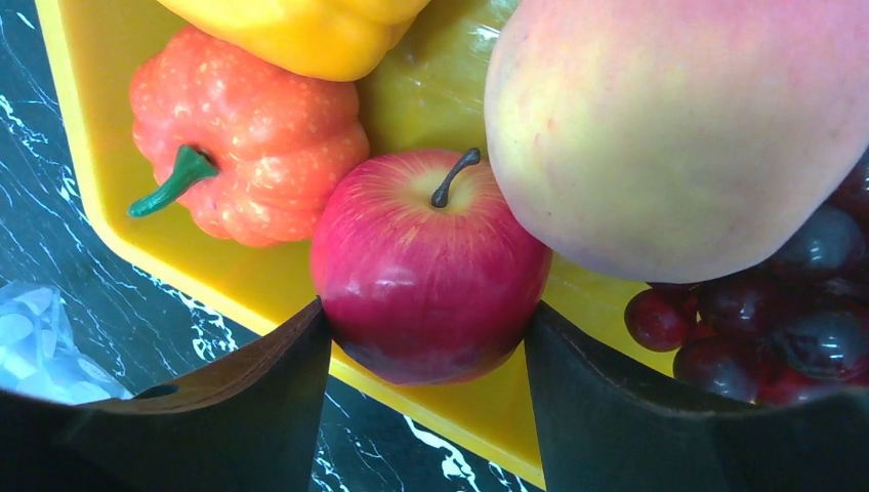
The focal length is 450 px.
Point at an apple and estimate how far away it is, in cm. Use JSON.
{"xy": [429, 265], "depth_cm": 11.2}
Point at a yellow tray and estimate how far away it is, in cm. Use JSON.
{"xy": [104, 33], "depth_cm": 14.1}
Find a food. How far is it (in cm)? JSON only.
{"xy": [251, 140], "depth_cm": 13.5}
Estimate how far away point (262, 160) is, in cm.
13.9
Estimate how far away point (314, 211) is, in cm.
15.6
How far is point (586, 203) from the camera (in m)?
0.082
